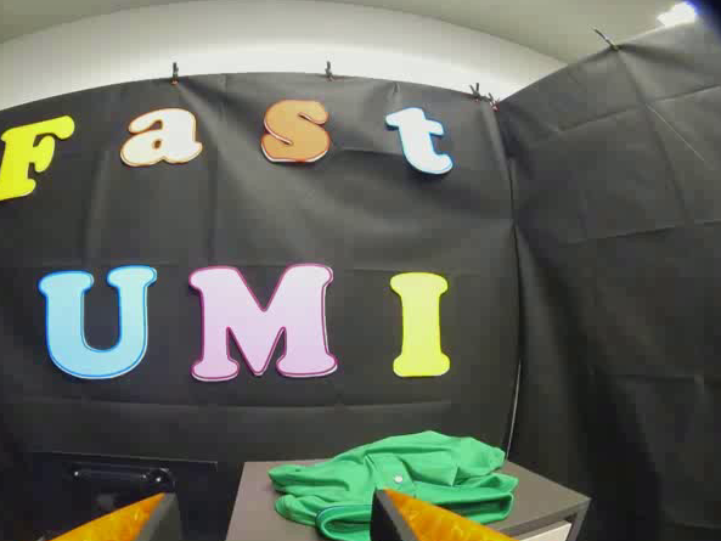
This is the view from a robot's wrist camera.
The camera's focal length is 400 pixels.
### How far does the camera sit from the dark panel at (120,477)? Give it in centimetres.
46.3 centimetres

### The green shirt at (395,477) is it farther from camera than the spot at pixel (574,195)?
no

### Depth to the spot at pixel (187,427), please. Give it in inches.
31.5 inches

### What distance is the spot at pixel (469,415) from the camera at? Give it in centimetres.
98.7 centimetres

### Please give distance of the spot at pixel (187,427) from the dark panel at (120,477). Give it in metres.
0.341 metres

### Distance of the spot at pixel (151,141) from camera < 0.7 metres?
no

